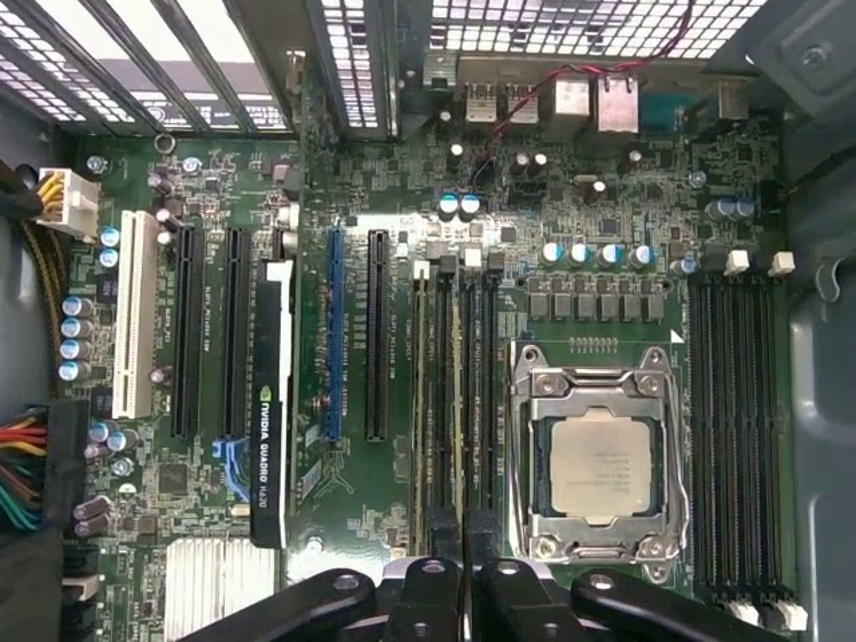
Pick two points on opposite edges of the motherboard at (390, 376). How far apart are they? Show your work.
Physical size ≈ 31.7 cm
Edge pixels: (65, 388), (788, 362)
Size in pixels = √((788 − 65)² + (388 − 362)²) = 723 px
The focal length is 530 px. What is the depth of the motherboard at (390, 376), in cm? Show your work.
Depth = focal length × physical size ÷ size in pixels = 530 × 31.7 ÷ 723 = 23.2 cm
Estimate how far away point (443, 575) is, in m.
0.11
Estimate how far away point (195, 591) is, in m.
0.21
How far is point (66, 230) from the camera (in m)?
0.22
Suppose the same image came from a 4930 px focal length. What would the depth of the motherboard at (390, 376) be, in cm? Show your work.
Depth = focal length × physical size ÷ size in pixels = 4930 × 31.7 ÷ 723 = 216.2 cm
